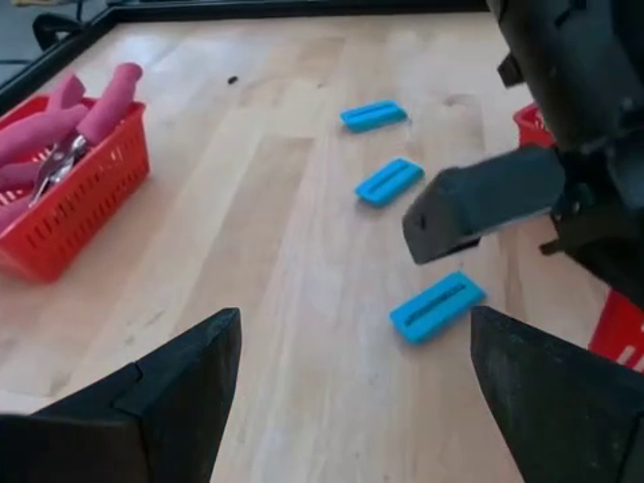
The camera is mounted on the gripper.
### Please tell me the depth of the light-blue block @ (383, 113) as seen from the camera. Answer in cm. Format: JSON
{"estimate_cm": 37.0}

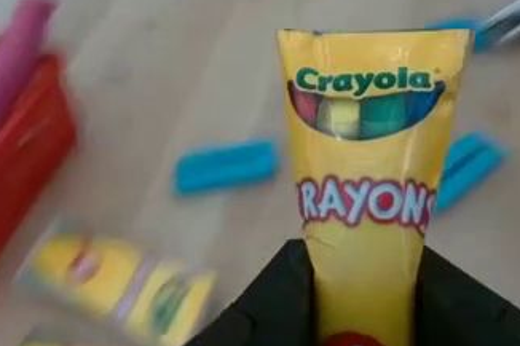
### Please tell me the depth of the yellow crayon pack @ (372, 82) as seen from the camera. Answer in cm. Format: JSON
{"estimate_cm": 8.2}

